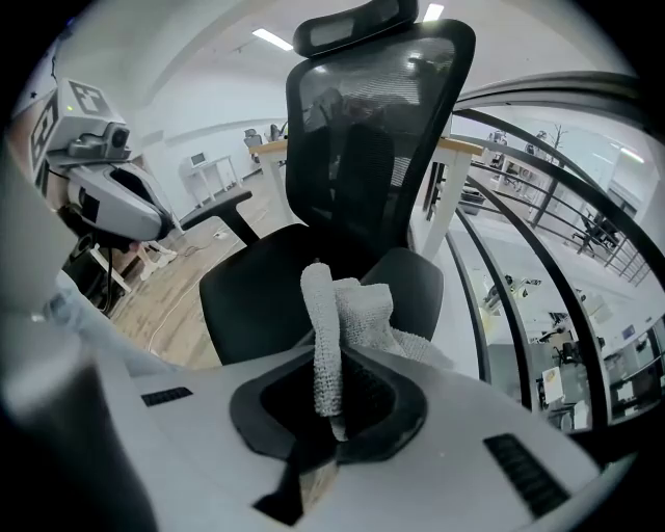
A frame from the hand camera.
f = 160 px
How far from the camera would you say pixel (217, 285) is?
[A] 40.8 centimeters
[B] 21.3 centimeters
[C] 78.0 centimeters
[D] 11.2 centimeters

A

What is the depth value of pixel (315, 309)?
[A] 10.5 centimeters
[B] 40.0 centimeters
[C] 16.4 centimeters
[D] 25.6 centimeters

A

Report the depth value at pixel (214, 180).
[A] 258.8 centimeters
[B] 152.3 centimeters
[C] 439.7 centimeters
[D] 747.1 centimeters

A

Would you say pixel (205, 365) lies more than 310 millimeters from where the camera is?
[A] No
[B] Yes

B

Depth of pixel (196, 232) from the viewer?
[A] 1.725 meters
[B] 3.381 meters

A

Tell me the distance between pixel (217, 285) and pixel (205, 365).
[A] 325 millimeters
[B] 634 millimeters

B

